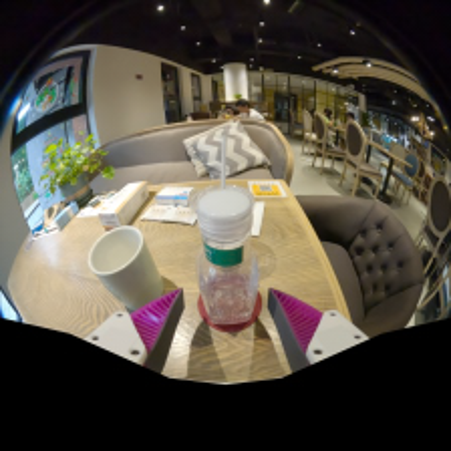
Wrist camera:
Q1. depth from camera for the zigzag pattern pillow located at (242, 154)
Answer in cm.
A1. 107.4cm.

